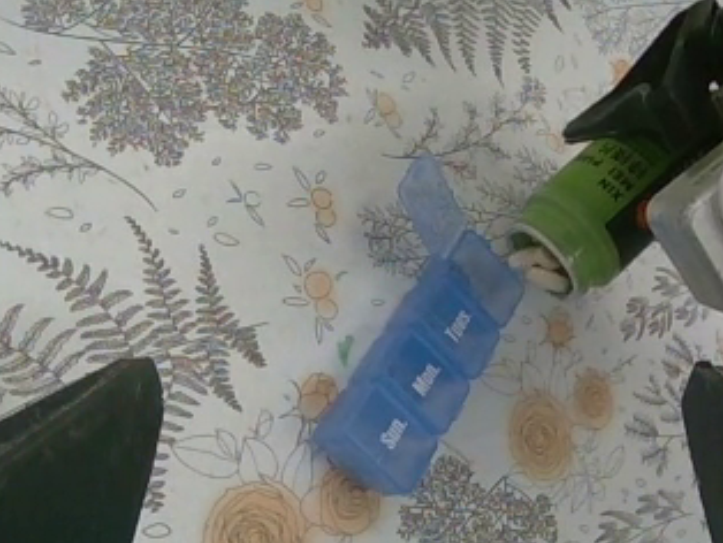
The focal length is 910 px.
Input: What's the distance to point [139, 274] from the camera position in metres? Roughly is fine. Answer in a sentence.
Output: Point [139, 274] has a depth from the camera of 0.32 metres.
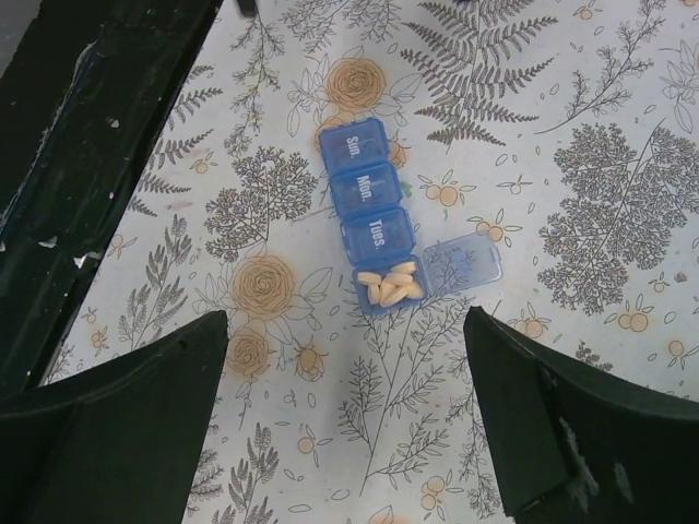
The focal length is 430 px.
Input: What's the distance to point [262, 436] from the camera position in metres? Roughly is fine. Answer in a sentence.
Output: Point [262, 436] has a depth from the camera of 0.25 metres.
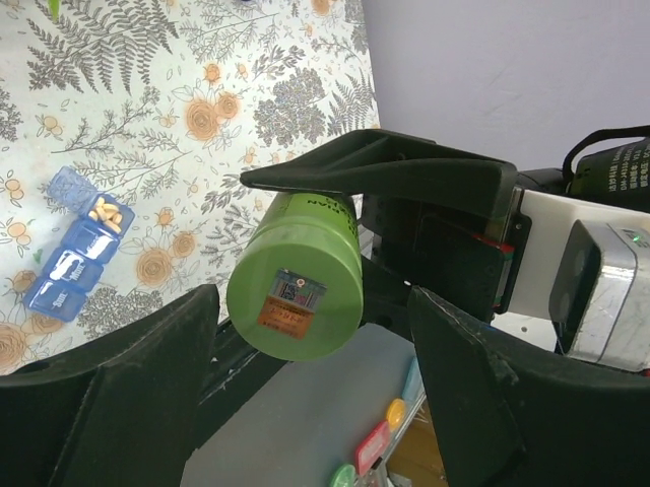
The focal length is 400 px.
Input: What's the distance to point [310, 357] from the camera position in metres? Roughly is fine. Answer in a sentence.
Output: Point [310, 357] has a depth from the camera of 0.15 metres.
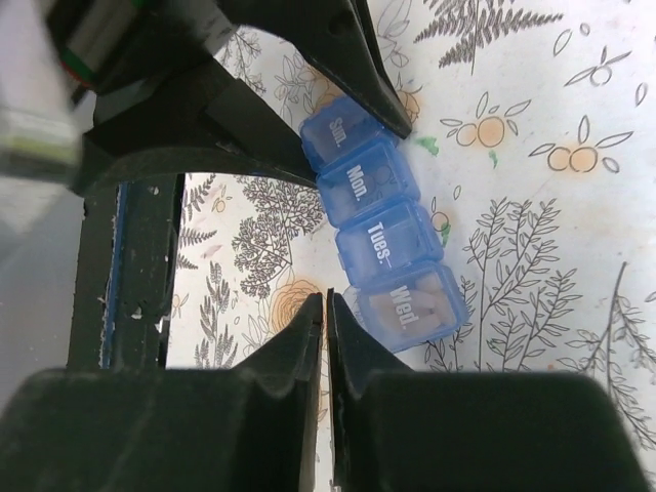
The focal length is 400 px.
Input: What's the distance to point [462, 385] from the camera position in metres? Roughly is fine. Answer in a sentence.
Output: Point [462, 385] has a depth from the camera of 0.03 metres.
